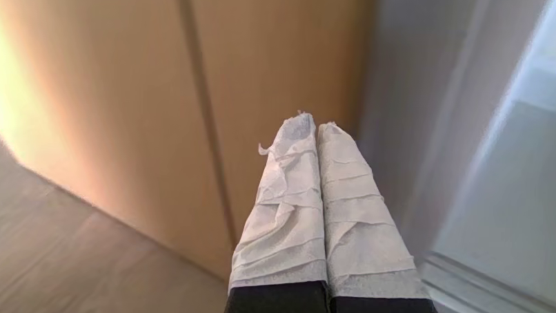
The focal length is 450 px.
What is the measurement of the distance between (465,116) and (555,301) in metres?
0.510

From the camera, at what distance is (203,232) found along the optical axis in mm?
788

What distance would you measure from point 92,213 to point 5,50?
463 mm

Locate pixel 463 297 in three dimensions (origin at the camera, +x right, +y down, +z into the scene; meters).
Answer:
(0.315, 0.239, 0.767)

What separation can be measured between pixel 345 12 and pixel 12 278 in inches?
36.53

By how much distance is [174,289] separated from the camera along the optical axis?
91.0cm

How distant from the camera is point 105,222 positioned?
101.5 cm

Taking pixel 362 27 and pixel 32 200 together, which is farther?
pixel 32 200

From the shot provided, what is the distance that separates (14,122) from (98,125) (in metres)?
0.348

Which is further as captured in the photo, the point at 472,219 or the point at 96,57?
the point at 472,219

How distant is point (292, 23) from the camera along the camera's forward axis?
1.138ft

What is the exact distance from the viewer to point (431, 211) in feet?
2.012

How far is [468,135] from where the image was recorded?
0.501 meters

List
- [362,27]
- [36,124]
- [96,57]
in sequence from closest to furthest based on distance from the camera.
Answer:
[362,27], [96,57], [36,124]

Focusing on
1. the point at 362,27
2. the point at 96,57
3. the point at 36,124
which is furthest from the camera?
the point at 36,124

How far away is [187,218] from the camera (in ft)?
2.554

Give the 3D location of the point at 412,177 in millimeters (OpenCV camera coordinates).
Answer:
(174, 28, 584)

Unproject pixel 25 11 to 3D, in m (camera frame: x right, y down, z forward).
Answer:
(-0.319, -0.183, 0.557)

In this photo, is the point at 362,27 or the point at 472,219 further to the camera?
the point at 472,219

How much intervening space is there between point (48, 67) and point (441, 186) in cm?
56.5

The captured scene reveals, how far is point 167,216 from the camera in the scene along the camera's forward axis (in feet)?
2.722

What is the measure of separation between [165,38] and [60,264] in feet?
2.307

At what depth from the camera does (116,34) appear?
48.9 centimetres
